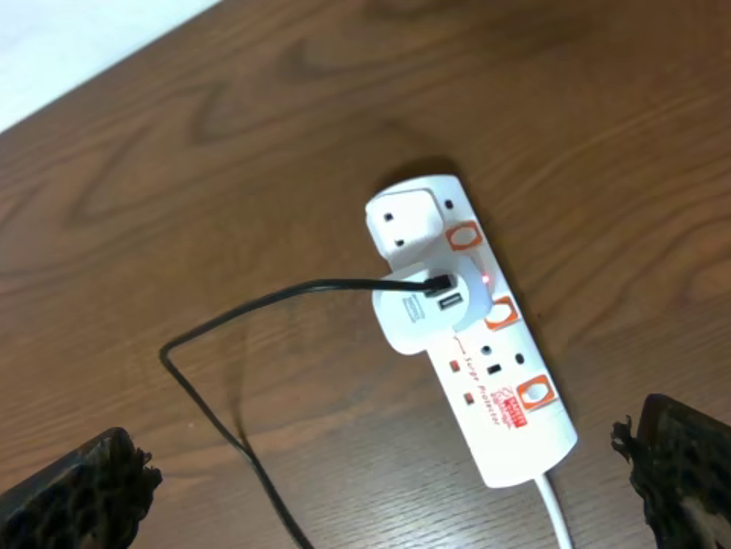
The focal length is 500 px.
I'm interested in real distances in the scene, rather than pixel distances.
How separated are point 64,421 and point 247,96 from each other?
1.032 feet

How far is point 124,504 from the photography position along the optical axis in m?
0.09

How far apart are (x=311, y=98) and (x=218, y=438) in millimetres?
274

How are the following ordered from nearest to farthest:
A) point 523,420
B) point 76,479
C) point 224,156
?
point 76,479
point 523,420
point 224,156

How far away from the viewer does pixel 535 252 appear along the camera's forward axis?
33.7 centimetres

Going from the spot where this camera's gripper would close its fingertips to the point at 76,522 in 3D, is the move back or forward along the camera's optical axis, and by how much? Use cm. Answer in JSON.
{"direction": "back", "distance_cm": 1.9}

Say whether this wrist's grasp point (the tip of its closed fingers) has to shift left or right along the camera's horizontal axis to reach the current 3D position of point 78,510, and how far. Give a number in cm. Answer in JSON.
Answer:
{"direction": "left", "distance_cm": 4.4}

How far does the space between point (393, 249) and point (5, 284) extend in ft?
1.19

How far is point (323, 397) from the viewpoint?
1.206 feet

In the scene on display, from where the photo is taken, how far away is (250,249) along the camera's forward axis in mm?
387

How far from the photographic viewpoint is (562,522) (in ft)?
1.06

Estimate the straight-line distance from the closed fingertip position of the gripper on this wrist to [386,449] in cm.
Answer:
27.6

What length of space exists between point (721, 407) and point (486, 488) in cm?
15.7

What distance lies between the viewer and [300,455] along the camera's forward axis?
370 mm

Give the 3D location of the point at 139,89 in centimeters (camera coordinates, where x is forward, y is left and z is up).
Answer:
(41.7, 19.2, 15.7)

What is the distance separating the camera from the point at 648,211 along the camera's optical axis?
0.32 metres

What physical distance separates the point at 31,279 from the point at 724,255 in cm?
54.0

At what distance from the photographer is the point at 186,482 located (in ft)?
1.29

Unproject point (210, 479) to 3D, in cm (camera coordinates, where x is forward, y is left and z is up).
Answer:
(38.7, 12.1, -16.1)

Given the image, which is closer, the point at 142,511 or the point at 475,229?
the point at 142,511

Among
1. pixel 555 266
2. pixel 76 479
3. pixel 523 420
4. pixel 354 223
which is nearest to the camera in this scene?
pixel 76 479

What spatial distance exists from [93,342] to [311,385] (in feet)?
0.65

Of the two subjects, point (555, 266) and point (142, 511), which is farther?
point (555, 266)

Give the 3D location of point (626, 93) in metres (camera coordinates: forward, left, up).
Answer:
(0.328, -0.175, 0.121)

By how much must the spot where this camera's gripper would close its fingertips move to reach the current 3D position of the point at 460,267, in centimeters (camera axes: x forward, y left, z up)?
(19.7, -5.6, 3.8)

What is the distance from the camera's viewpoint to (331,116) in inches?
14.78

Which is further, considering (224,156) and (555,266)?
(224,156)
